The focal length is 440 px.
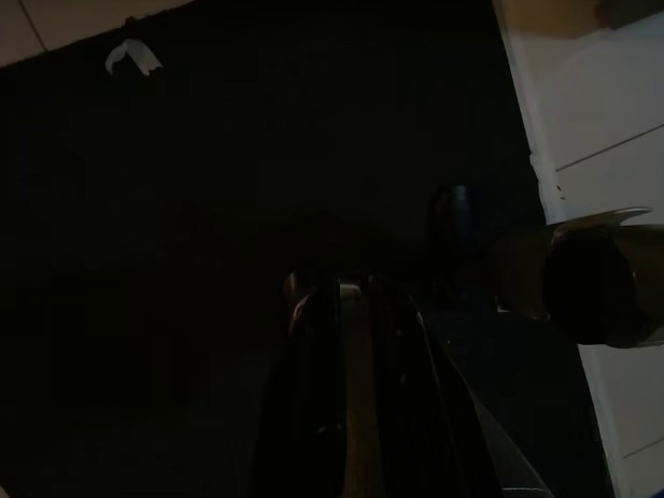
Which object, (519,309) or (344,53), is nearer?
(519,309)

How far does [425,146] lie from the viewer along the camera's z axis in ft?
2.07

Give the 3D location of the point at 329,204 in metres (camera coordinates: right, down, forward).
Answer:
(-0.003, -0.063, 0.626)

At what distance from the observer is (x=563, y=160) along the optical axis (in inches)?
26.49

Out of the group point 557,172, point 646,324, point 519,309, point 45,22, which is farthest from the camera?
point 557,172

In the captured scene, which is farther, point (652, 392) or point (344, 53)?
point (652, 392)

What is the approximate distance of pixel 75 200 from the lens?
0.58 metres

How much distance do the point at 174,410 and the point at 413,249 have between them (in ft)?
1.39

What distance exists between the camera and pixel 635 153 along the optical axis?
0.69 meters

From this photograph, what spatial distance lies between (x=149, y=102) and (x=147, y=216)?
150mm

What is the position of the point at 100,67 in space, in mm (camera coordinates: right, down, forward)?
(-297, -234, 561)

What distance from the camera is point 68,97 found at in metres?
0.56

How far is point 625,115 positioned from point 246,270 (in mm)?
626

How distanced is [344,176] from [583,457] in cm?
65.7

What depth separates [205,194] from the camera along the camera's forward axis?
0.60 m

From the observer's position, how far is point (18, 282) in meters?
0.59

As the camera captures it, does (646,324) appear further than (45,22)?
No

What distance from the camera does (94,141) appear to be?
57.4cm

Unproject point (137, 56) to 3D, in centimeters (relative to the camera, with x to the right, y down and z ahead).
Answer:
(-25.2, -24.9, 56.4)

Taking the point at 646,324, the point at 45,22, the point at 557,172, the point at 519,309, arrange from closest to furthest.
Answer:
the point at 646,324
the point at 519,309
the point at 45,22
the point at 557,172

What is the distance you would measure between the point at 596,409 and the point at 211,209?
724mm

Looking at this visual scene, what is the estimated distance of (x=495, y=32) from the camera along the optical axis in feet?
2.03

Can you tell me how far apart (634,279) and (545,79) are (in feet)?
1.48
